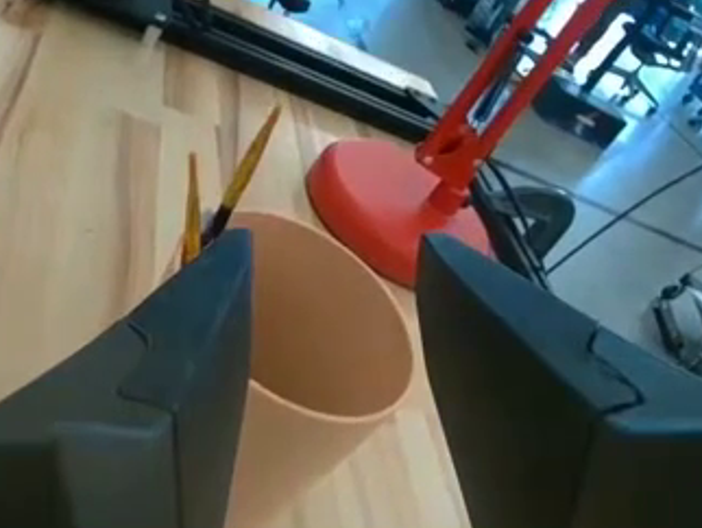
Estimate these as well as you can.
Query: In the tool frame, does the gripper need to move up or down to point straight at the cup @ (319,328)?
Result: Down.
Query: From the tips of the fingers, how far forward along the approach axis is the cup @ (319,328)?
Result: 110 millimeters.
